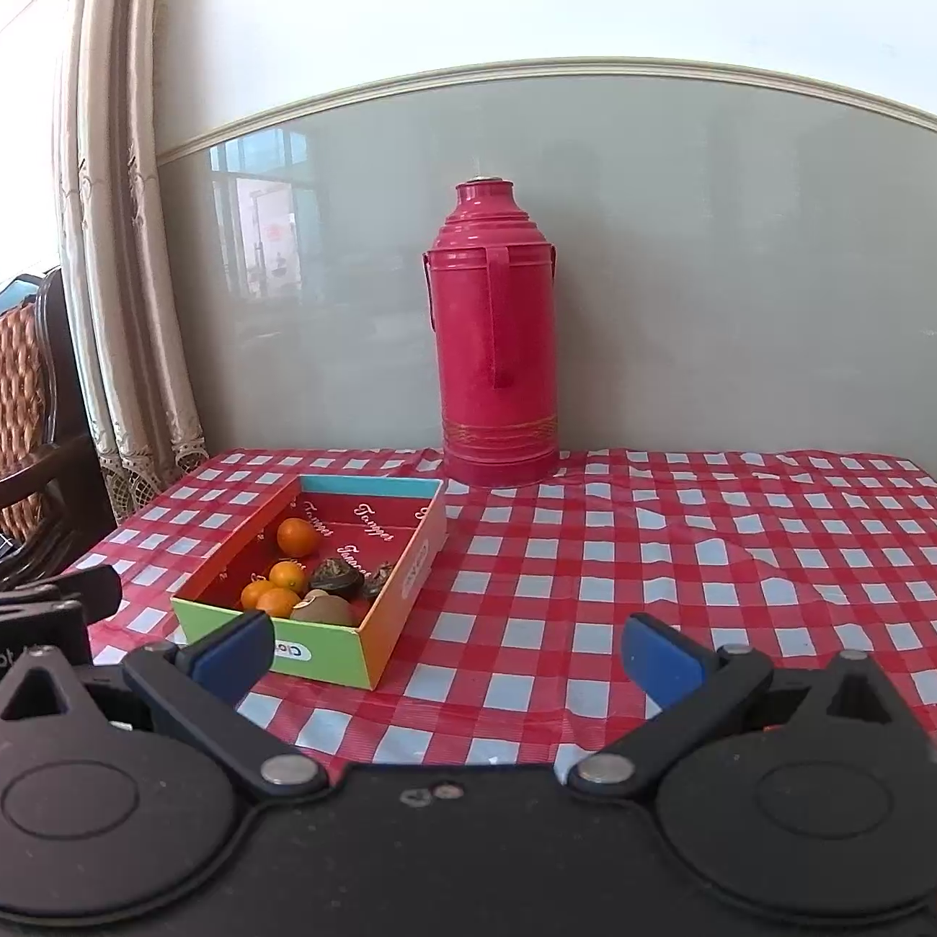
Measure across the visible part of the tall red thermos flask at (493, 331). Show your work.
Actual span ≈ 13.8 cm
Edge pixels: (434, 333), (553, 331)
Apparent span = sqrt((553 - 434)^2 + (333 - 331)^2) = 119 px
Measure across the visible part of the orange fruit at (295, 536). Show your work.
Actual span ≈ 4.2 cm
Edge pixels: (281, 522), (312, 553)
Apparent span = sqrt((312 - 281)^2 + (553 - 522)^2) = 44 px
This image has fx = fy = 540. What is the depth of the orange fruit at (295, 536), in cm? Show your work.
Depth = focal length * actual span / apparent span = 540 * 4.2 / 44 = 51.5 cm
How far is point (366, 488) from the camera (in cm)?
55.7
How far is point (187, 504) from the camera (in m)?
0.660
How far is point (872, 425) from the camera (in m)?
0.612
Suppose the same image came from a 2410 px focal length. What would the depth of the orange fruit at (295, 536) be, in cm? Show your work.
Depth = focal length * actual span / apparent span = 2410 * 4.2 / 44 = 230.0 cm
